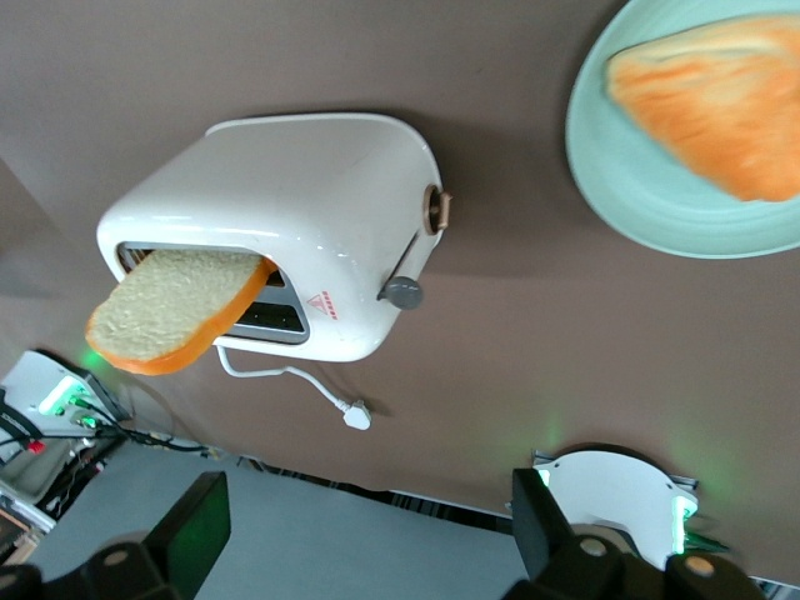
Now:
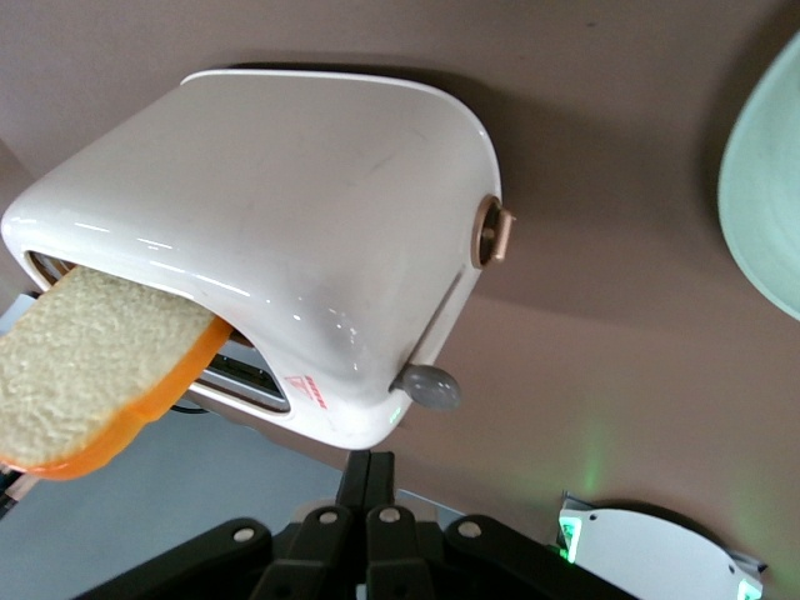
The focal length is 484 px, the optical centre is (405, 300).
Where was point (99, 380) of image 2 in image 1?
[185, 311]
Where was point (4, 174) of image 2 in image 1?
[31, 233]
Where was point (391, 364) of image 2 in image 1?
[377, 281]
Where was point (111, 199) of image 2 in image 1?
[184, 198]
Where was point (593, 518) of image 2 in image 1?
[557, 465]
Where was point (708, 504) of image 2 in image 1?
[641, 430]
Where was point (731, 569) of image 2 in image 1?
[669, 486]
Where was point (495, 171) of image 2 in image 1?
[435, 170]
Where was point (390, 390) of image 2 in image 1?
[378, 299]
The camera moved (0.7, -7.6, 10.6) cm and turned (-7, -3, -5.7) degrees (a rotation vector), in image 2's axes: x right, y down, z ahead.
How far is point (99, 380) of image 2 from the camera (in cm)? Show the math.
Match in image 1: (185, 311)
Lens distortion: small
Without the rotation = (185, 311) rotated by (7, 3, 5.7) degrees = (216, 232)
Parallax in y = 232 - 380 = -148 px
Pixels from centre = 232 - 300 = -68 px
Depth = (focal length × move down - pixels from centre × move ahead) / parallax = (484 × (-7.6) - (-68) × 10.6) / (-148) = (-3678.4 - (-720.8)) / (-148) = -2957.6 / (-148) = 20.0 cm
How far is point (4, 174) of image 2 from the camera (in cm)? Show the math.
Match in image 1: (31, 233)
Lens distortion: small
Without the rotation = (31, 233) rotated by (7, 3, 5.7) degrees = (71, 140)
Parallax in x = 71 - 4 = 67 px
Pixels from centre = 71 - 405 = -334 px
Depth = (focal length × move right - pixels from centre × move ahead) / parallax = (484 × 0.7 - (-334) × 10.6) / 67 = (338.8 - (-3540.4)) / 67 = 3879.2 / 67 = 57.9 cm
